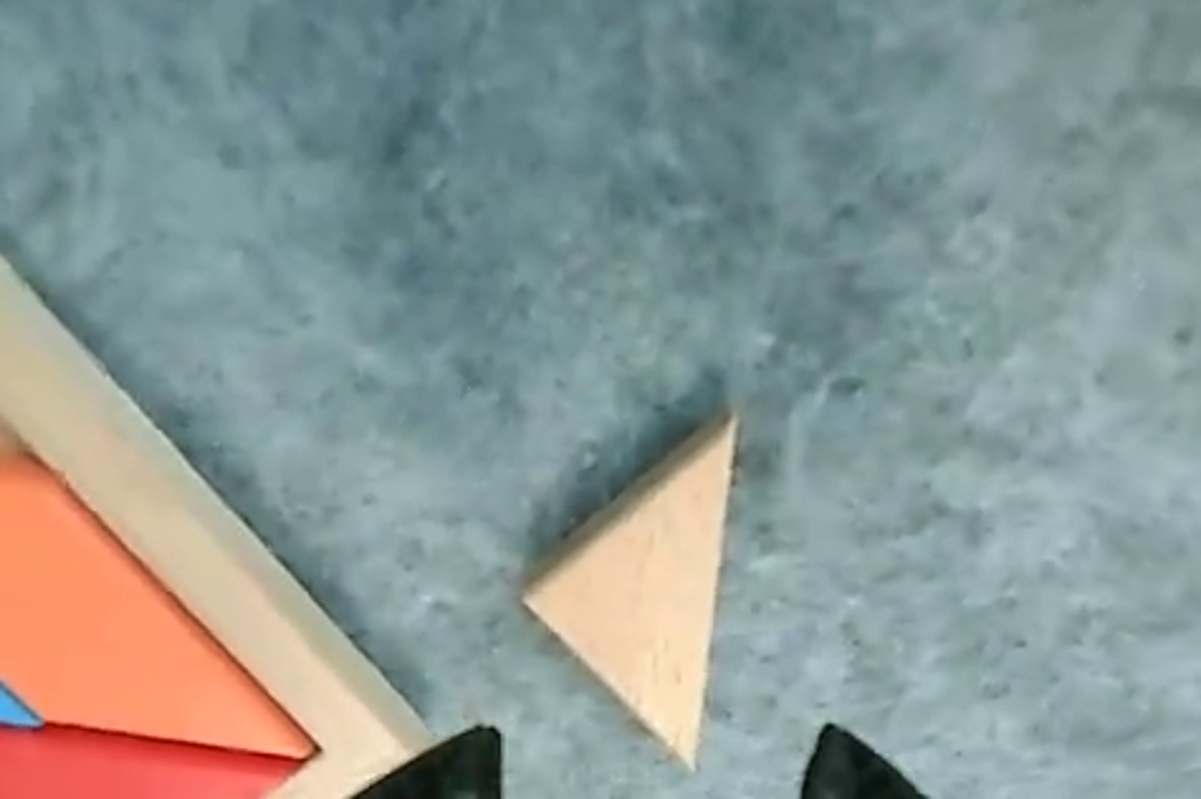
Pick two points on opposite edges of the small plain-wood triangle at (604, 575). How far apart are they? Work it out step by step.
Actual span ~ 2.3 cm
Opposite edges: (537, 567), (717, 590)
Apparent span = sqrt((717 - 537)**2 + (590 - 567)**2) = 181 px
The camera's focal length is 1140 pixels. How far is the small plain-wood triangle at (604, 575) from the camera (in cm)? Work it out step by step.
Distance = focal length * actual span / apparent span = 1140 * 2.3 / 181 = 14.5 cm
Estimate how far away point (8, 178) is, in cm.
13.2
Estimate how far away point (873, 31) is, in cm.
12.5
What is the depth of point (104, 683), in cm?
14.7
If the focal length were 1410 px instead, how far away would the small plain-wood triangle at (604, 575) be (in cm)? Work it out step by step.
Distance = focal length * actual span / apparent span = 1410 * 2.3 / 181 = 17.9 cm
